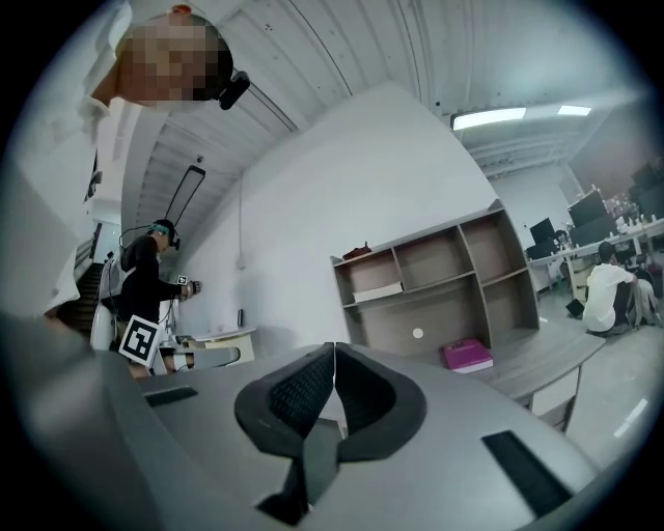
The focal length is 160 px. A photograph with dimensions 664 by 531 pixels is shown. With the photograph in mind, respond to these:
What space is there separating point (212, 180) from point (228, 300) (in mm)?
1618

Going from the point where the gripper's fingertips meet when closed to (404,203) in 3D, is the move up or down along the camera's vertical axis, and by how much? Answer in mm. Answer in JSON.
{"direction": "up", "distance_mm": 409}

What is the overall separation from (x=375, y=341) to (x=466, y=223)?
731 mm

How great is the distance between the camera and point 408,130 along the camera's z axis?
0.829 meters

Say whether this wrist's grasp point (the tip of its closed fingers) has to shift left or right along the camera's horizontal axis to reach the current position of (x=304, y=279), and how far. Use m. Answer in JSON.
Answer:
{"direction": "left", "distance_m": 0.187}

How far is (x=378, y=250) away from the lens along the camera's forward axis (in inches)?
27.93

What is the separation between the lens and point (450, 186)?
27.30 inches

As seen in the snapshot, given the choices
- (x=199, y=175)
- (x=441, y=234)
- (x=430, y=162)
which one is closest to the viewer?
(x=441, y=234)

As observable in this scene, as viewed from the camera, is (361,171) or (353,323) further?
(361,171)

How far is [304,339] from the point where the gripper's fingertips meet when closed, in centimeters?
99.8

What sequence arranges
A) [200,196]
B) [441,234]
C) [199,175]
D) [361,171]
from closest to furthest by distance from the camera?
[441,234], [361,171], [199,175], [200,196]

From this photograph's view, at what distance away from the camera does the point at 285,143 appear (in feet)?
4.589

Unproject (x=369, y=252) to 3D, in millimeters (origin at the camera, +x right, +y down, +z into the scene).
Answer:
(174, -66, 728)

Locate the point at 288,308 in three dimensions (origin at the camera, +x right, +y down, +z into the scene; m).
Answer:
(-0.316, 0.301, 1.075)

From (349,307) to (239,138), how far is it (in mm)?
2052

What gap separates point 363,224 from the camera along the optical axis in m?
0.903

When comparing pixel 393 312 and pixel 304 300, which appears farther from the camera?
pixel 304 300

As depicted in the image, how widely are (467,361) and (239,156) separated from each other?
2637 mm

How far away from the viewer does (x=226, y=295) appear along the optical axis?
4.887ft

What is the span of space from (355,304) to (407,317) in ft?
0.915

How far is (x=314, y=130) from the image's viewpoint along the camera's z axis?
48.50 inches

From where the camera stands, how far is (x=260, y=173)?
59.22 inches

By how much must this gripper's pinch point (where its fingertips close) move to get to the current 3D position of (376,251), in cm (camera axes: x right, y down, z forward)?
(20.7, -12.3, 60.7)

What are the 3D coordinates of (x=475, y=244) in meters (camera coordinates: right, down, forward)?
(0.685, -0.107, 0.596)

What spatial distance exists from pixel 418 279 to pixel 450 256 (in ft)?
0.653

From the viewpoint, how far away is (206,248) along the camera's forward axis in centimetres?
190.6

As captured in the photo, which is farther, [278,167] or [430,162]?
[278,167]
